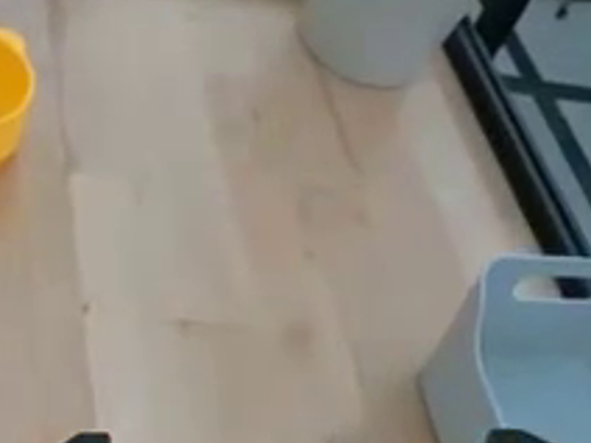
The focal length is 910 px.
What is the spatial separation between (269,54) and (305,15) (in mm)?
41

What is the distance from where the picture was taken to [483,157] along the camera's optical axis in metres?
0.644

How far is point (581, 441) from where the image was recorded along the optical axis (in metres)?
0.494

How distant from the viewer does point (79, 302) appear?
43.8 centimetres

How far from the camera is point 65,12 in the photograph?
1.913ft

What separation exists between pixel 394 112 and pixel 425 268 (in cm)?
14.0

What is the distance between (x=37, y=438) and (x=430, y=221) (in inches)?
11.52

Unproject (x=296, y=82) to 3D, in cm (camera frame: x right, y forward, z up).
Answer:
(-0.1, 62.2, 9.2)

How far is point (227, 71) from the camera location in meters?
0.604

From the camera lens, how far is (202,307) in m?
0.464

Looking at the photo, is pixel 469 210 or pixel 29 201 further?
pixel 469 210

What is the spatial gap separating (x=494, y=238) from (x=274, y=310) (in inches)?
7.02

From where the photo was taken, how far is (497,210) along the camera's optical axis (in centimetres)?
61.1

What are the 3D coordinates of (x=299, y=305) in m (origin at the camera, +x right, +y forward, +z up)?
(0.001, 0.490, -0.046)

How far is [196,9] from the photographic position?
25.04 inches

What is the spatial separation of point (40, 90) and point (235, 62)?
14.0 cm

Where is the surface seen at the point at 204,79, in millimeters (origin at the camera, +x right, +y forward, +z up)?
(-59, 589, 90)

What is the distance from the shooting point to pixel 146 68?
1.891ft

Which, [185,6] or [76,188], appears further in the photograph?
[185,6]

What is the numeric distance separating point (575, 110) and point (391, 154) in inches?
80.67
